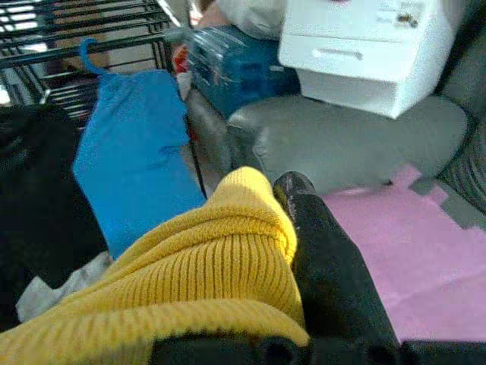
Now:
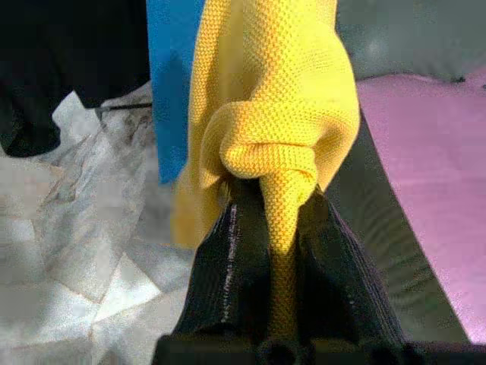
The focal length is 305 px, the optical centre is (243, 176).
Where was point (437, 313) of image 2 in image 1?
out of view
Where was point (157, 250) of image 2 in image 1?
out of view
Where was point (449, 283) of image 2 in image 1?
out of view
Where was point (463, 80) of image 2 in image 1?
[391, 183]
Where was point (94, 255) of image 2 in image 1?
out of view
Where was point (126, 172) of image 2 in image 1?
hidden
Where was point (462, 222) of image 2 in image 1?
hidden
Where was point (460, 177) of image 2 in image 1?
[398, 297]
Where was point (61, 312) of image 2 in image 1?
out of view
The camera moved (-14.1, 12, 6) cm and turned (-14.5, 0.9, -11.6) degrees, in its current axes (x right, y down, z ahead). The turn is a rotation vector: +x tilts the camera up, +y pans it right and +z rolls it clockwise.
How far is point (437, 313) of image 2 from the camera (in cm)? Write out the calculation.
Match in image 1: out of view, so can't triangulate
Depth by eye ≈ 43.9 cm
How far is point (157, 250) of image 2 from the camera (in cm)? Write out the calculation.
Match in image 1: out of view, so can't triangulate
Depth by eye ≈ 84.5 cm
